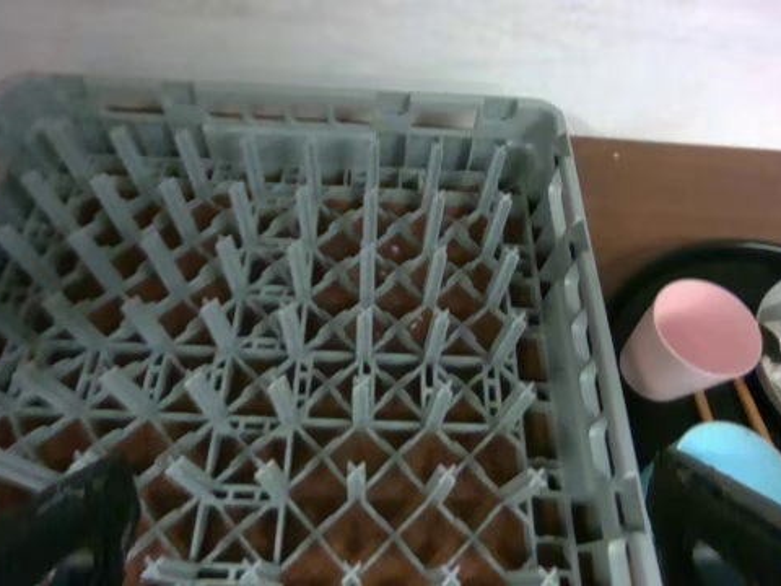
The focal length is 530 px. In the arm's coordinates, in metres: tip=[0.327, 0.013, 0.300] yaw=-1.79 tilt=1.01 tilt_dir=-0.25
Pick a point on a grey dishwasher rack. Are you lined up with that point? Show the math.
Grey dishwasher rack: at (282, 113)
Going straight down, the gripper lands at: (372, 581)
Error right in the picture ≈ -0.096 m
Error up in the picture ≈ 0.372 m
Picture right, in the arm's axes = (cos(yaw), sin(yaw)) = (cos(-1.79), sin(-1.79)) = (-0.217, -0.976)
Picture up, in the arm's axes = (-sin(yaw), cos(yaw)) = (0.976, -0.217)
Move = error right * picture right + error up * picture up = -0.096 * (-0.217, -0.976) + 0.372 * (0.976, -0.217) = (0.384, 0.013) m
New position = tip + move = (0.327, 0.013) + (0.384, 0.013) = (0.711, 0.026) m
Distance to move = sqrt(0.384^2 + 0.013^2) = 0.384 m
Lined up (within 0.02 m)? 0.384 >= 0.02, so no
